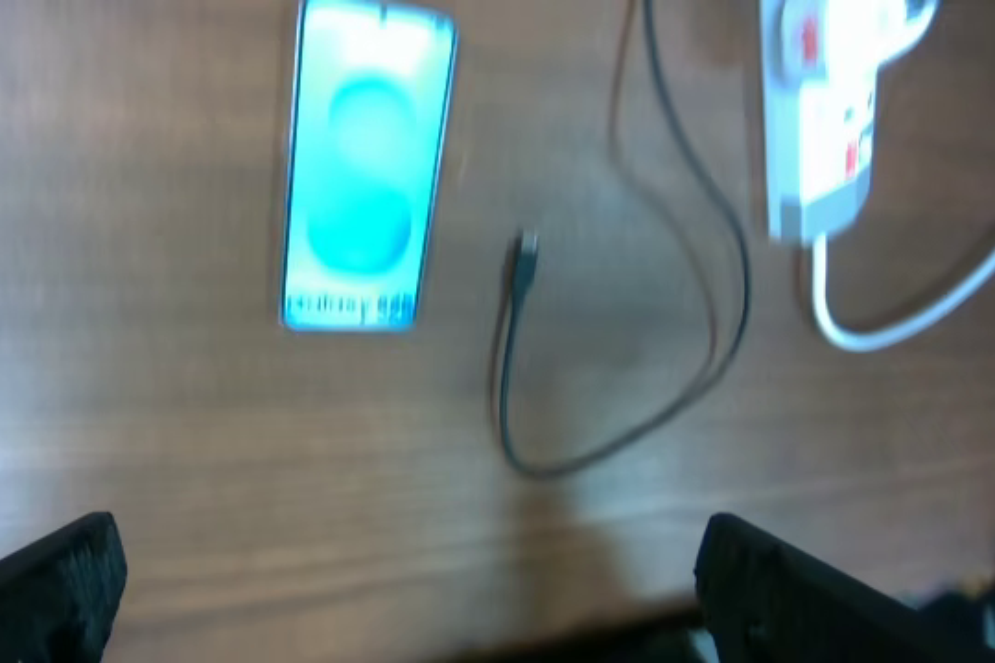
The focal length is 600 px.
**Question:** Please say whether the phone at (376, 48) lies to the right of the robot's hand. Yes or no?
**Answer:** no

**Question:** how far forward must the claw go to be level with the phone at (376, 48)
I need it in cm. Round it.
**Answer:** 21

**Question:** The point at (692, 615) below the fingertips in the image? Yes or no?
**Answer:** yes

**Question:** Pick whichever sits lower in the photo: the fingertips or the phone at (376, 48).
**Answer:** the fingertips

